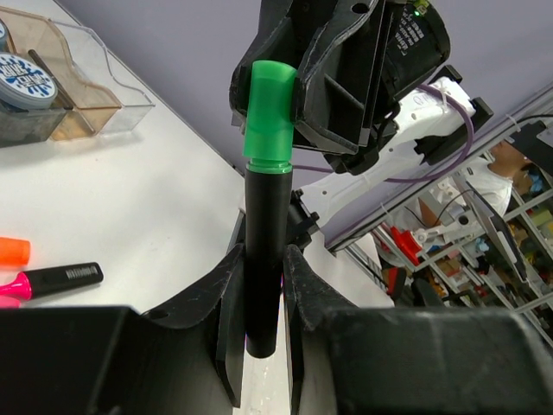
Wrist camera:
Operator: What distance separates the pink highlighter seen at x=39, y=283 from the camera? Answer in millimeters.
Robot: ~305 millimeters
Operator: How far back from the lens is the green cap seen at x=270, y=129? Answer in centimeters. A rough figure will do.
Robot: ~12 centimeters
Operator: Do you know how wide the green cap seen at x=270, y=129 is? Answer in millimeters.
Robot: ~15 millimeters
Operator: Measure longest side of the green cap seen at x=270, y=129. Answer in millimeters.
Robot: ~37 millimeters
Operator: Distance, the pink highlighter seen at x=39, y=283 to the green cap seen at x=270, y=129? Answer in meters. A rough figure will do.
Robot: ~0.30 meters
